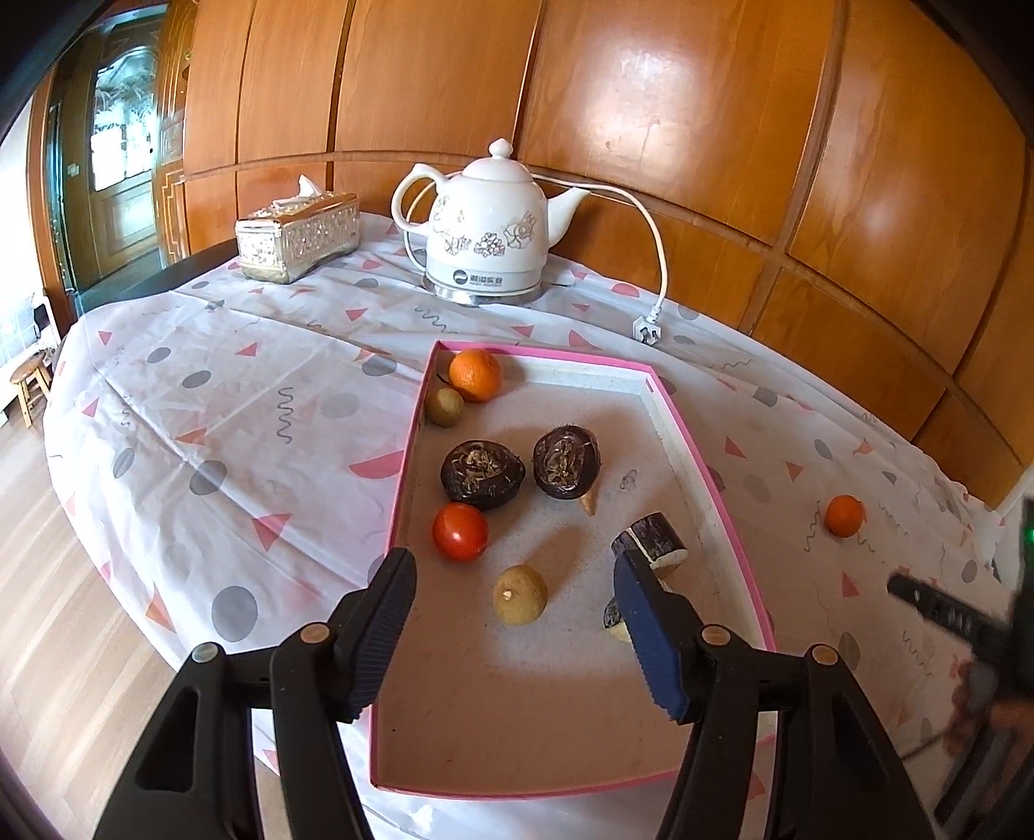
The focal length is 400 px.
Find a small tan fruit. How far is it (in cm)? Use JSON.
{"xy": [444, 405], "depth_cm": 26.0}
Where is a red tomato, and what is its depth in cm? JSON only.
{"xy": [460, 532], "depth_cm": 18.6}
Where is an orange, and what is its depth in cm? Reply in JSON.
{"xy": [477, 374], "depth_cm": 27.7}
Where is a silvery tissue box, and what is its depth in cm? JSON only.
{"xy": [298, 235], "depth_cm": 41.5}
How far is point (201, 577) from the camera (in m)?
0.161
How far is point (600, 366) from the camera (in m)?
0.325
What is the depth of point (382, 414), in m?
0.278
